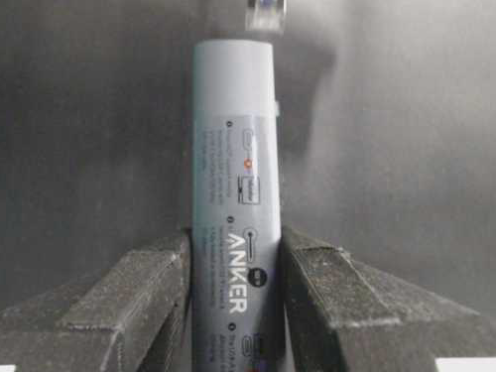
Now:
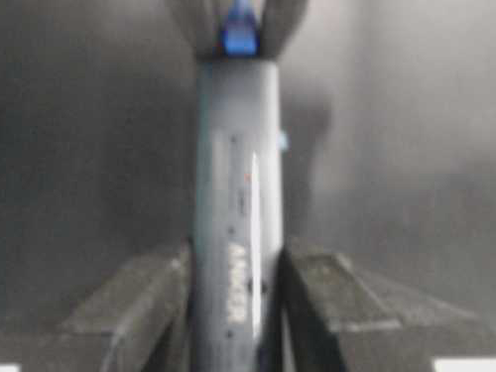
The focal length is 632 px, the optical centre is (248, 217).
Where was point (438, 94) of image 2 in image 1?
[424, 47]
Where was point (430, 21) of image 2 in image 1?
out of view
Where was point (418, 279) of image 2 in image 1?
[397, 219]
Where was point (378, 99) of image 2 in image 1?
[367, 48]
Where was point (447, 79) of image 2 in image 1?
[433, 34]
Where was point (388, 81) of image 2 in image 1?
[377, 32]
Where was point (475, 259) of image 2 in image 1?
[452, 203]
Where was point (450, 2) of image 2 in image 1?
out of view
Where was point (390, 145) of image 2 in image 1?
[376, 92]
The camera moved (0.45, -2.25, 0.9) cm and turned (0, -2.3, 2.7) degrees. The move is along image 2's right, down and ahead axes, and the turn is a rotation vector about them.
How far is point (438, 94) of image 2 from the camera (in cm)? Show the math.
Same point in image 1: (424, 47)
Lens distortion: small
Without the rotation = (424, 47) rotated by (0, 2.3, -2.7) degrees = (443, 36)
Shift in y = 36 - 94 = -58 px
Pixels from centre = 36 - 217 = -181 px
Depth = (focal length * move down - pixels from centre * move ahead) / shift = (632 * (-2.25) - (-181) * 0.9) / (-58) = (-1422 - (-162.9)) / (-58) = -1259.1 / (-58) = 21.7 cm
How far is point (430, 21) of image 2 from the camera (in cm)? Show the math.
Same point in image 1: out of view, so can't triangulate
Depth by eye ~ 22.4 cm
